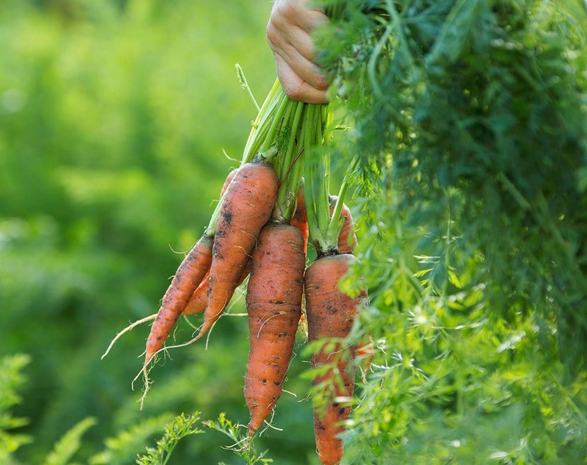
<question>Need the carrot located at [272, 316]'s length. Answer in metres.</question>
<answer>It's about 0.165 metres long.</answer>
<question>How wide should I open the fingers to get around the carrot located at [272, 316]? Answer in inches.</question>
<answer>Somewhere near 1.5 inches.</answer>
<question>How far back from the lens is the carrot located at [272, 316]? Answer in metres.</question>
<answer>Roughly 0.850 metres.</answer>
